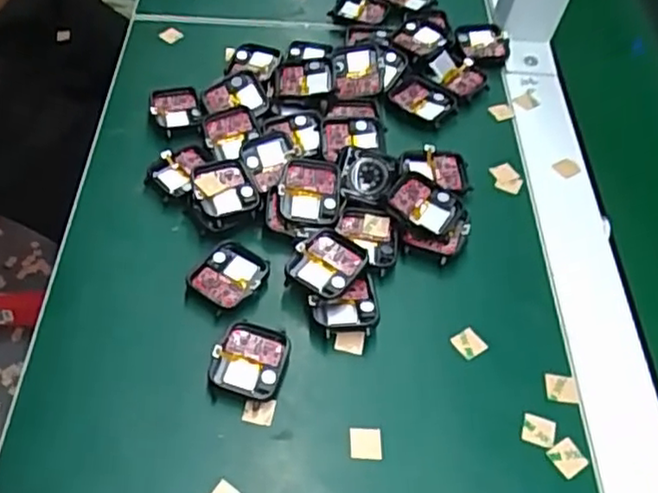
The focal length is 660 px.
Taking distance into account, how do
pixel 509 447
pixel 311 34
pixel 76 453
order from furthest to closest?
pixel 311 34 → pixel 509 447 → pixel 76 453

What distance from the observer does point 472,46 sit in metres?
0.547

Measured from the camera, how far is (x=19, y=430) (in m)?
0.313

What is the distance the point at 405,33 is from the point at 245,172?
7.63 inches

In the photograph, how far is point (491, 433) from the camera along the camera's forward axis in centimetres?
35.5

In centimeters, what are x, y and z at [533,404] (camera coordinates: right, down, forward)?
(10.7, 8.4, 36.7)

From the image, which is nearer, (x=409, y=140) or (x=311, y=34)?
(x=409, y=140)

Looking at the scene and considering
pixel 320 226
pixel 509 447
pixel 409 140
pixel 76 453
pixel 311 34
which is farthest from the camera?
pixel 311 34

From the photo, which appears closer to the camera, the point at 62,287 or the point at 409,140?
the point at 62,287

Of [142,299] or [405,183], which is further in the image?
[405,183]

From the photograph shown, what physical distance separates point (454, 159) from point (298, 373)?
0.191 metres

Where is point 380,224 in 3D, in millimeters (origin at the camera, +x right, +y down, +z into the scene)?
(31, -13, 421)

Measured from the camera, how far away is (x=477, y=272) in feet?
1.362

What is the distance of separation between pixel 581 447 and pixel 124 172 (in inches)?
12.37

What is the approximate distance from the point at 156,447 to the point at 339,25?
37.7 cm

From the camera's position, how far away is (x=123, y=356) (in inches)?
13.86

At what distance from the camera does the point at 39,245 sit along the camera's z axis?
4.002ft

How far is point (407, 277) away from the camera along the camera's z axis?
409 mm

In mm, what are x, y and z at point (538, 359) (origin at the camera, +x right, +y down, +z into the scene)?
(113, 63, 380)

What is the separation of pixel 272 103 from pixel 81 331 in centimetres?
21.4

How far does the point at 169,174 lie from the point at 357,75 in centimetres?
16.4

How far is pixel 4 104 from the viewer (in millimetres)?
720

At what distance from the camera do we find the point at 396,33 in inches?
20.89
